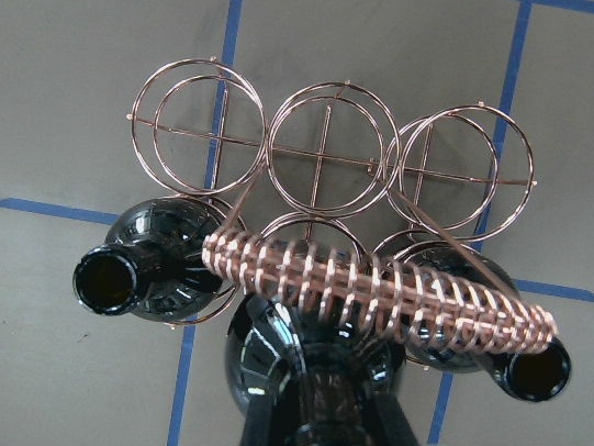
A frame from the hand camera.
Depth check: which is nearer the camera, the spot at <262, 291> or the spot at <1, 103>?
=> the spot at <262, 291>
